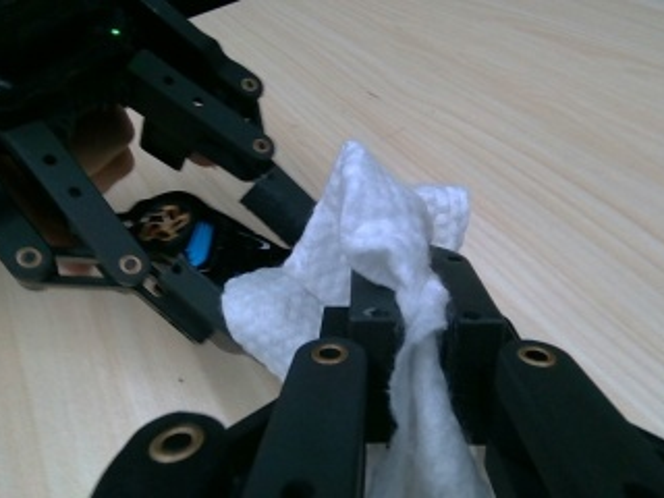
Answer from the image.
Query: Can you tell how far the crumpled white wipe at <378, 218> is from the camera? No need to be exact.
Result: 88 mm.
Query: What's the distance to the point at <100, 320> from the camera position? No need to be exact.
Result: 213 mm.
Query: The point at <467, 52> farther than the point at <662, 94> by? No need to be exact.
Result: 60 mm.
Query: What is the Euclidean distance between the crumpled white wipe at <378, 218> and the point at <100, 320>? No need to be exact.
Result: 174 mm.
